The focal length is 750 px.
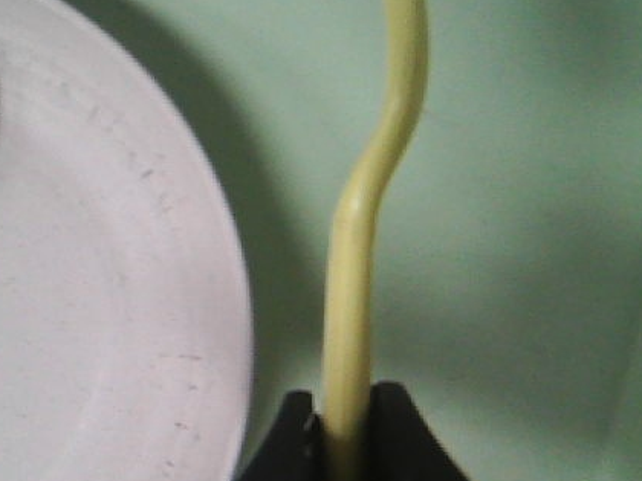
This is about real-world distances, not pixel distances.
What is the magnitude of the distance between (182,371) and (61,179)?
0.061m

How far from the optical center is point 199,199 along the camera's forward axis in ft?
0.608

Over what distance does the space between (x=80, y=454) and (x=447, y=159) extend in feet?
0.416

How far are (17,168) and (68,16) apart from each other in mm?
46

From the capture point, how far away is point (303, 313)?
8.07 inches

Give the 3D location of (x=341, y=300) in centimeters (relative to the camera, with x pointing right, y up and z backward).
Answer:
(0.3, -0.9, -10.9)

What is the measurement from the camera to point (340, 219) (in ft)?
0.372

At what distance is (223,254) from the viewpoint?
182 millimetres

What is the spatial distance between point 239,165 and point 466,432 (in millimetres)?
95

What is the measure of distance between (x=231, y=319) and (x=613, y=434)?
0.106 meters

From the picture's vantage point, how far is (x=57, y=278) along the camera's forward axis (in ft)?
0.676

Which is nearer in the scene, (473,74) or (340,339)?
(340,339)

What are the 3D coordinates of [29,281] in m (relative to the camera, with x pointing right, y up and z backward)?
(-0.079, -0.011, -0.207)

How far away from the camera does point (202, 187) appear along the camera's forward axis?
181 mm

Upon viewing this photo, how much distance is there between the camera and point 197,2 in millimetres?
205

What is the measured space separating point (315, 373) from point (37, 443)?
7.7 cm

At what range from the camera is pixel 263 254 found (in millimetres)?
206

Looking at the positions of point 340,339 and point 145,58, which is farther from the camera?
point 145,58

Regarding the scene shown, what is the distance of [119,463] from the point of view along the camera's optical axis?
0.204 m

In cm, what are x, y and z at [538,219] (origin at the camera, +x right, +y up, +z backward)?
(5.9, 0.6, -20.2)

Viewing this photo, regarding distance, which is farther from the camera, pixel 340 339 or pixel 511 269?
pixel 511 269
